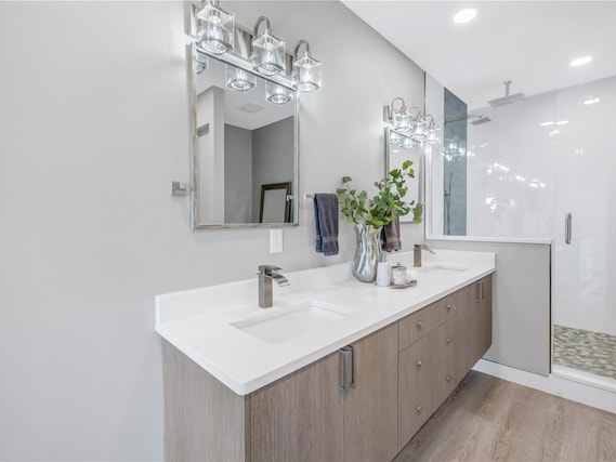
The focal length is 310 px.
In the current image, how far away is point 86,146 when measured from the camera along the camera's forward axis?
979 millimetres

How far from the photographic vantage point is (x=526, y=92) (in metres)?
2.83

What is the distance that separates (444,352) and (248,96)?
160cm

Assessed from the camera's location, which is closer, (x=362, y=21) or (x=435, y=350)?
(x=435, y=350)

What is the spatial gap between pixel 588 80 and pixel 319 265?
9.49ft

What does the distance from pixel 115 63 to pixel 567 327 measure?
12.2 feet

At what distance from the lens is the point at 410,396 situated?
1.36m

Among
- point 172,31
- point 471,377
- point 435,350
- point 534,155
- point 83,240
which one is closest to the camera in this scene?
point 83,240

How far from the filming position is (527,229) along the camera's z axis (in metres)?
2.96

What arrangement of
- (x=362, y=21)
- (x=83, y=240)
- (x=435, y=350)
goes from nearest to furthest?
(x=83, y=240) < (x=435, y=350) < (x=362, y=21)

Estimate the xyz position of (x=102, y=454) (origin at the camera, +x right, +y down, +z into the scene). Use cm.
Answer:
(-68, 74, 103)

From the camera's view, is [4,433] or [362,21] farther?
[362,21]

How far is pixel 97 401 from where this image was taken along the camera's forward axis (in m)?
1.02

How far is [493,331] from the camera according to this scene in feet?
7.86

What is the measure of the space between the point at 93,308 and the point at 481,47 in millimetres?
2713

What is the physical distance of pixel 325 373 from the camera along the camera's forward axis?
96 centimetres

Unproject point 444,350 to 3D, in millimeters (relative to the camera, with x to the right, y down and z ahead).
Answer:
(717, 626, 1641)

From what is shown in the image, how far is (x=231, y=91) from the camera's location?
134cm

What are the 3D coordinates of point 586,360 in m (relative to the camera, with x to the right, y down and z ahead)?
(2.02, 0.94, 2.27)

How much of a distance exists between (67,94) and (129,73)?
21cm

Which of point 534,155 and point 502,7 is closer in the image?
point 502,7

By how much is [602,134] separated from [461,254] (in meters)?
1.68

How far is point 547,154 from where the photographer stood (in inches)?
114
